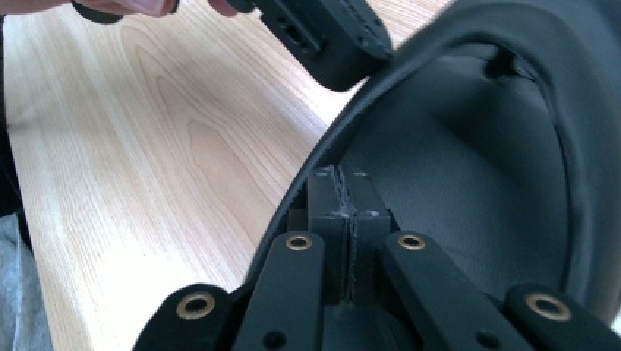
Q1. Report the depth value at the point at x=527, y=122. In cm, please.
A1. about 14 cm

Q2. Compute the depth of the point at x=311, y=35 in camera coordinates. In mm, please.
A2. about 99 mm

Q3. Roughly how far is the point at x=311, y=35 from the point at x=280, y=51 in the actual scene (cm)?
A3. about 12 cm

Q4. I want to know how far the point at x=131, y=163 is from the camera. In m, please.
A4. about 0.21 m

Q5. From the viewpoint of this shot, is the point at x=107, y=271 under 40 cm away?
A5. yep

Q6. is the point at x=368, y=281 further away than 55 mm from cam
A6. yep

